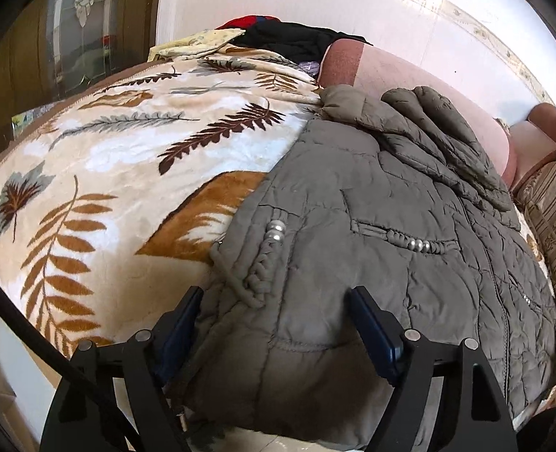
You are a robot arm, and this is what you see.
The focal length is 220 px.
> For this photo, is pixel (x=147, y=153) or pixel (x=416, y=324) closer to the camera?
Pixel (x=416, y=324).
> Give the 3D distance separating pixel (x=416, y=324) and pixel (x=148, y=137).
326mm.
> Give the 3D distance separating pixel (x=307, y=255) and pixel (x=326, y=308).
33mm.
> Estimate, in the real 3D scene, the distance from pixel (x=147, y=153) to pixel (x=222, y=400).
238mm.
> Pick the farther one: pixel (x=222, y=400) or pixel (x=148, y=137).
Pixel (x=148, y=137).
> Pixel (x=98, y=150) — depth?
199mm.
